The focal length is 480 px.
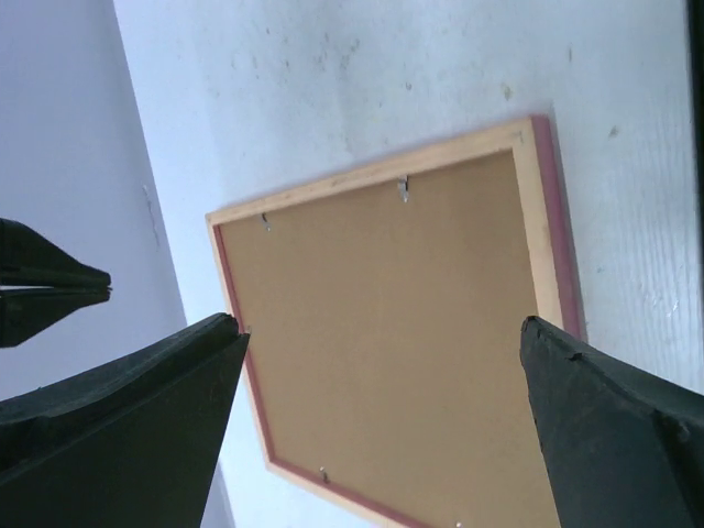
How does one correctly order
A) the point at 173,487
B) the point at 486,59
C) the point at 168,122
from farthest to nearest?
the point at 168,122
the point at 486,59
the point at 173,487

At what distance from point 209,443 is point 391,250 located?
27.9cm

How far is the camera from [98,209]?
28.74 inches

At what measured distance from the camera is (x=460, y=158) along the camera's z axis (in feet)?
1.045

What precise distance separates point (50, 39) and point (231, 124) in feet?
1.169

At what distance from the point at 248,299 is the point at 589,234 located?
43.0 cm

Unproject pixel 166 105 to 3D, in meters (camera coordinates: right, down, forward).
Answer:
(-0.242, -0.210, 0.651)

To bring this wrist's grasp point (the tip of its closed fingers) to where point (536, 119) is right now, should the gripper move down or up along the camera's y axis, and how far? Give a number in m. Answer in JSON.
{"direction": "up", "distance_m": 0.103}

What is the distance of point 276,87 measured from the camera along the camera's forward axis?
460mm

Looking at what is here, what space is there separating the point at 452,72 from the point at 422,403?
0.860 ft

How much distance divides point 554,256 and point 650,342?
0.233 feet

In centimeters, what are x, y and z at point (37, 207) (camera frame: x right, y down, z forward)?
(-42.3, -7.7, 68.0)

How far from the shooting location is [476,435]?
1.195ft

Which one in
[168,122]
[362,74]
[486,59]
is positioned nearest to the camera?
[486,59]

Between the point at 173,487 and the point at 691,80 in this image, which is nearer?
the point at 173,487

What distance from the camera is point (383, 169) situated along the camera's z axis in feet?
1.238

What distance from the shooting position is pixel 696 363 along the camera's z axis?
23.5cm

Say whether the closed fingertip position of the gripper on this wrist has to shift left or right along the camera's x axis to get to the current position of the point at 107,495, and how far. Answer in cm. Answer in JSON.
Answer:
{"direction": "left", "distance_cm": 5.1}

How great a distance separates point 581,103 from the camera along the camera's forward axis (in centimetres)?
25.3

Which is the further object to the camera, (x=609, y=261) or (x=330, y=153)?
(x=330, y=153)

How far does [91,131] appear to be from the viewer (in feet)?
2.378

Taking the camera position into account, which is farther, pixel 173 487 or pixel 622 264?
pixel 622 264

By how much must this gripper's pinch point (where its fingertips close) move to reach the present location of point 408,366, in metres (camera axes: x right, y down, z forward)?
(0.041, 0.069, 0.254)

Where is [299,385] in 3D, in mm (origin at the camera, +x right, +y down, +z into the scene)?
(-59, 140, 554)

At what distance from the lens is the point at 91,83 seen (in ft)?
2.379

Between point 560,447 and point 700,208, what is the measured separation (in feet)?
0.595

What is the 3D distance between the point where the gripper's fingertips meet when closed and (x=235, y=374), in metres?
0.046
